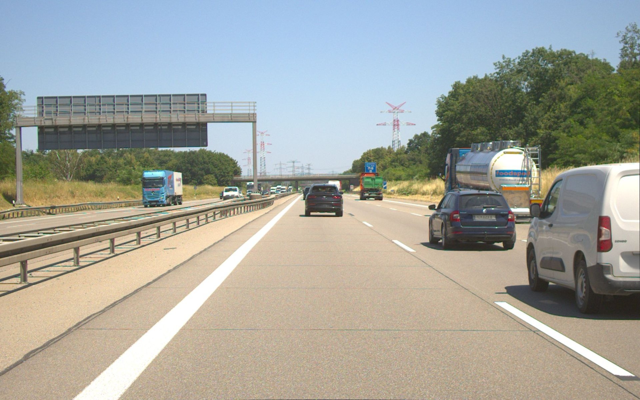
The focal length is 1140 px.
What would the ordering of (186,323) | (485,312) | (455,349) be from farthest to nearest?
(485,312) → (186,323) → (455,349)

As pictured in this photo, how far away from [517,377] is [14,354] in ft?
14.7

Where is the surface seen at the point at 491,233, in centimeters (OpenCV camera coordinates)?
(395, 85, 2600)

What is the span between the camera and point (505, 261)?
23659 mm

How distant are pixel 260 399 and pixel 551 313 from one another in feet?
21.8

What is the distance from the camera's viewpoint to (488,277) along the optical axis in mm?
19593

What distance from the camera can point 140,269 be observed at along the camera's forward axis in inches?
811

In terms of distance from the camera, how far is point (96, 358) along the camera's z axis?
10229 mm

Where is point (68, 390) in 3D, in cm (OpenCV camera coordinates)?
(-189, 147, 867)

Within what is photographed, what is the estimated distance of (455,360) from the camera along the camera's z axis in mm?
10111

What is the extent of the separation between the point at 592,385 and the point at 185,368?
3370 mm

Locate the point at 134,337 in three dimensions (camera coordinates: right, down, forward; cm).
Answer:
(-185, 142, 1152)

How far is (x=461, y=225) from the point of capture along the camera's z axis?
1072 inches

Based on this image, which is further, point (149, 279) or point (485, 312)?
point (149, 279)

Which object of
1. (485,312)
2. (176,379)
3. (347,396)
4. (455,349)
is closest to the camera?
(347,396)

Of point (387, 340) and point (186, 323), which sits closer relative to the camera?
point (387, 340)

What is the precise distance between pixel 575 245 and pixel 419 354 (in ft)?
14.8

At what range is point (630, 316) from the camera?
12.1 metres

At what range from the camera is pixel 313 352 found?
10.6 m

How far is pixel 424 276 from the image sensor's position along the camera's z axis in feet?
64.9

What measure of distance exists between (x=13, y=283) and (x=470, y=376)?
10769 millimetres

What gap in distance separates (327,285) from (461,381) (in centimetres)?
870

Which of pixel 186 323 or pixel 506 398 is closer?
pixel 506 398
